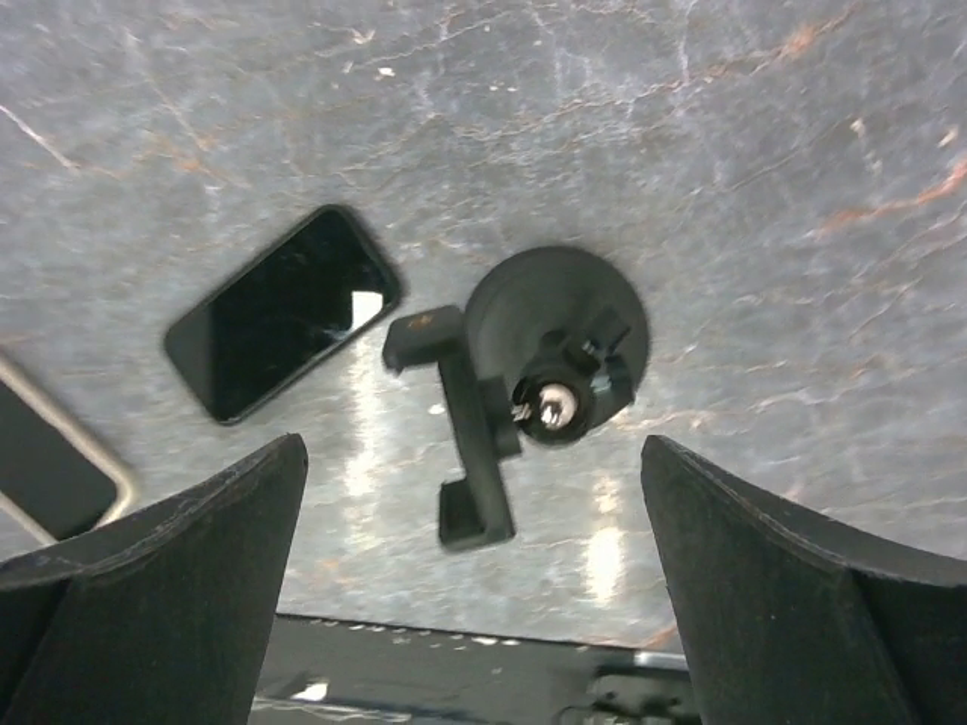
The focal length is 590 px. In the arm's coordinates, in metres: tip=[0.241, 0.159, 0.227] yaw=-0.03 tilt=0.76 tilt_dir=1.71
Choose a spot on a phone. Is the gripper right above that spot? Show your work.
Phone: at (310, 293)
Spot straight below the gripper: (488, 421)
Offset right in the image ≈ -0.132 m
Offset up in the image ≈ 0.039 m
Image right, in the arm's axes = (cos(yaw), sin(yaw)) = (cos(-0.03), sin(-0.03)) = (1.000, -0.030)
Image up, in the arm's axes = (-sin(yaw), cos(yaw)) = (0.030, 1.000)
Move = offset right · image right + offset up · image up = -0.132 · (1.000, -0.030) + 0.039 · (0.030, 1.000) = (-0.131, 0.043) m
Target = tip + move = (0.241, 0.159) + (-0.131, 0.043) = (0.110, 0.202) m
Length of the move = √((-0.131)² + 0.043²) = 0.138 m
Lined up (within 0.02 m)? 0.138 ≥ 0.02, so no
